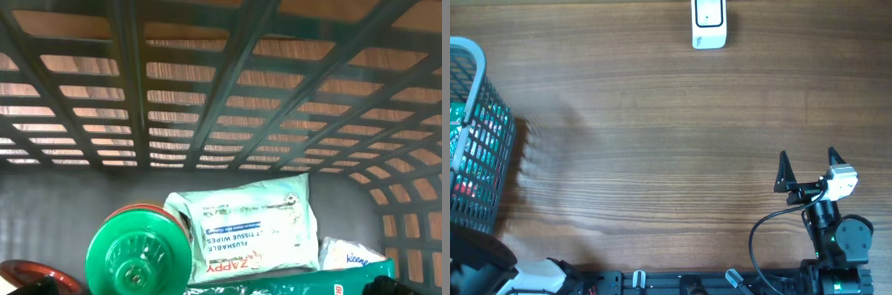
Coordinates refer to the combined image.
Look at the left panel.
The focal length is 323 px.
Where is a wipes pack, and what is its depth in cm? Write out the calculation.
Location: (250, 233)
Edges: (236, 186), (249, 274)
Apparent span = √((249 − 236)² + (274 − 186)²) = 89 px
True span ≈ 6.9 cm
Distance = focal length × true span / apparent span = 323 × 6.9 / 89 = 25.0 cm
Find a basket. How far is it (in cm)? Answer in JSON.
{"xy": [197, 99], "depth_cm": 14.7}
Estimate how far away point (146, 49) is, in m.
0.11
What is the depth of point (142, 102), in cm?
15.1
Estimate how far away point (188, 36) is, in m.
0.11
